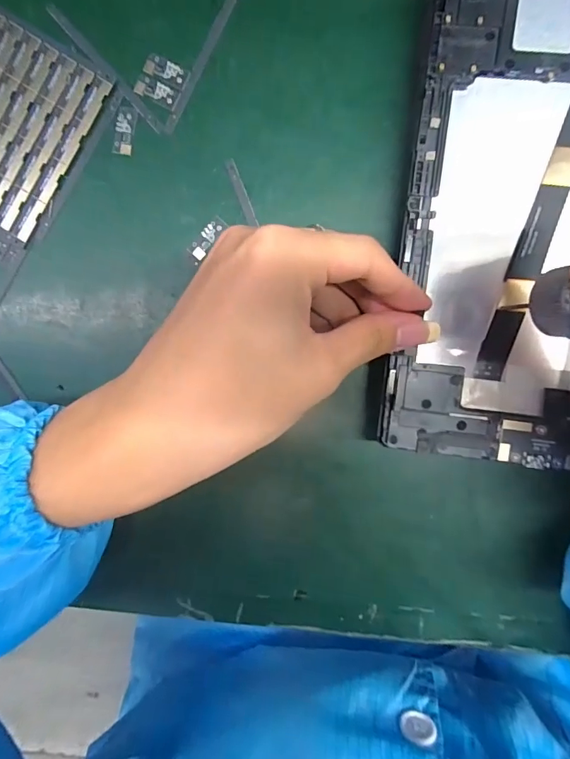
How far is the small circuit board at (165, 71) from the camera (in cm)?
24.2
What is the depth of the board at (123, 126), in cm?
24.5
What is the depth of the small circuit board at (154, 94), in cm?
24.2
